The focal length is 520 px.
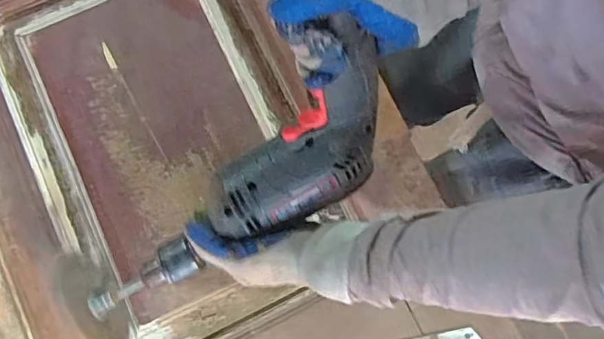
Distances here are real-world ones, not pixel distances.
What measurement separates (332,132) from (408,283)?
0.13m

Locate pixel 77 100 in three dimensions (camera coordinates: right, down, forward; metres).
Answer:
(-0.248, -0.077, 0.549)

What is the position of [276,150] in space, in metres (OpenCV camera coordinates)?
(-0.022, -0.017, 0.437)

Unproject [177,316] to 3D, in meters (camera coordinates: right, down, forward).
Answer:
(-0.129, 0.152, 0.535)

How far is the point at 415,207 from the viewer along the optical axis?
567 mm

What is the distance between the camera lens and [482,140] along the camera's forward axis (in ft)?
1.72

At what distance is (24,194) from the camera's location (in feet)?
1.74

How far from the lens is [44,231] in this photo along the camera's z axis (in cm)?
52.4

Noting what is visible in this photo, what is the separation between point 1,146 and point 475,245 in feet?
1.57

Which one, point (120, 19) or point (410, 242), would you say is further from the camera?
point (120, 19)

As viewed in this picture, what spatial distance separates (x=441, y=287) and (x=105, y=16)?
0.46 meters

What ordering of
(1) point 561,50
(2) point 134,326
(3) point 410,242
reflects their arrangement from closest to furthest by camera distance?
(1) point 561,50 → (3) point 410,242 → (2) point 134,326

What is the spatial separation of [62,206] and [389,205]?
1.155 ft

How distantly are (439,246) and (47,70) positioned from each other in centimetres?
44.4

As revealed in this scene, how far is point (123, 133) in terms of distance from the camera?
55.2 centimetres

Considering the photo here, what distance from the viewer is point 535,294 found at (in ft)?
1.11

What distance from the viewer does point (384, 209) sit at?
574mm

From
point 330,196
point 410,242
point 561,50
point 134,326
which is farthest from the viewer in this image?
point 134,326

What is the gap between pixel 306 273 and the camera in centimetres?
42.4

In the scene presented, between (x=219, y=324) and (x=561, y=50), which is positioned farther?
(x=219, y=324)

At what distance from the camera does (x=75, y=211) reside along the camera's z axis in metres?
0.54

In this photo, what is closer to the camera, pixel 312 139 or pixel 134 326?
pixel 312 139

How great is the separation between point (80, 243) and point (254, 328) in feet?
0.66
